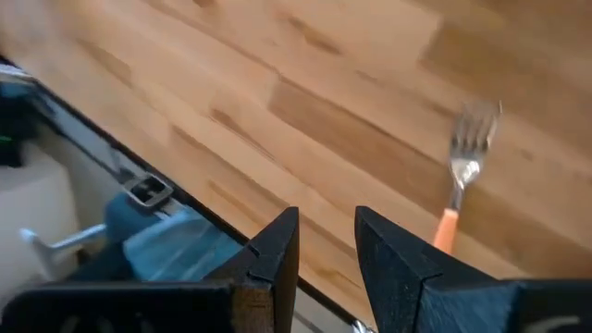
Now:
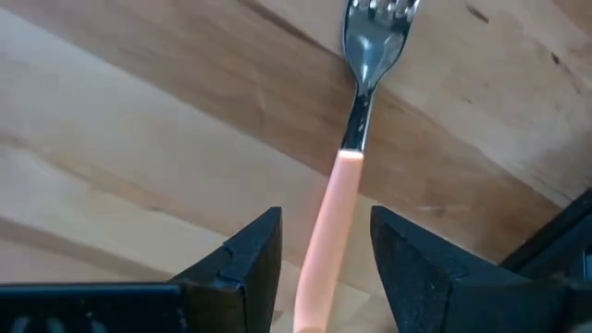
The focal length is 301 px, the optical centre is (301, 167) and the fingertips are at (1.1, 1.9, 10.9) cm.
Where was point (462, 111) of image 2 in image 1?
[526, 200]
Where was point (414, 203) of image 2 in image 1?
[498, 246]
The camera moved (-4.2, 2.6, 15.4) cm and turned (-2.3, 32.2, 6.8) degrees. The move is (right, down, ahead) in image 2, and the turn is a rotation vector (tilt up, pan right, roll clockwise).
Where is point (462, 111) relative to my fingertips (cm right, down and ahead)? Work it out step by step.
Match in image 1: (526, 200)
Lens distortion: small
Without the rotation = (526, 200) rotated by (2.3, -32.2, -6.8) degrees = (326, 170)
Disparity in x = 326 − 462 = -136 px
Pixels from centre = 326 − 301 = 25 px
Depth = (focal length × move right − pixels from centre × move ahead) / disparity = (301 × (-4.2) − 25 × 15.4) / (-136) = (-1264.2 − 385) / (-136) = -1649.2 / (-136) = 12.1 cm
Right of the camera = (x − centre x) × depth / focal length = (462 − 301) × 12.1 / 301 = 6.5 cm
Down from the camera = (y − centre y) × depth / focal length = (111 − 167) × 12.1 / 301 = -2.3 cm
Offset = (right, down, depth) − fingertips = (6.5, -2.3, 12.1) − (1.1, 1.9, 10.9) = (5.4, -4.2, 1.2) cm
If I closed now, would that point be between the fingertips? no
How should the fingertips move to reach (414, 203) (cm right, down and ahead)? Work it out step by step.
Match in image 1: (498, 246)
Lens distortion: small
Without the rotation = (498, 246) rotated by (2.3, -32.2, -6.8) degrees = (312, 210)
Disparity in x = 312 − 414 = -102 px
Pixels from centre = 312 − 301 = 11 px
Depth = (focal length × move right − pixels from centre × move ahead) / disparity = (301 × (-4.2) − 11 × 15.4) / (-102) = (-1264.2 − 169.4) / (-102) = -1433.6 / (-102) = 14.1 cm
Right of the camera = (x − centre x) × depth / focal length = (414 − 301) × 14.1 / 301 = 5.3 cm
Down from the camera = (y − centre y) × depth / focal length = (203 − 167) × 14.1 / 301 = 1.7 cm
Offset = (right, down, depth) − fingertips = (5.3, 1.7, 14.1) − (1.1, 1.9, 10.9) = (4.2, -0.2, 3.2) cm
If I closed now, would that point be between the fingertips? no
